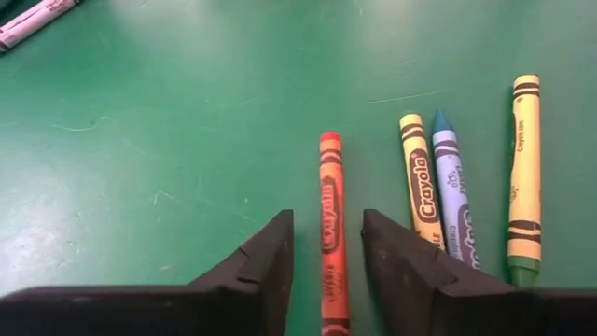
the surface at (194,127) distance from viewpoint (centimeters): 14.3
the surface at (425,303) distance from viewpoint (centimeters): 6.2
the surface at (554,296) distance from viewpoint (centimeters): 3.5
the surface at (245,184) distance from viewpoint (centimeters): 12.4
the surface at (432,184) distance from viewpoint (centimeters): 10.7
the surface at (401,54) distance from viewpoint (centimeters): 14.4
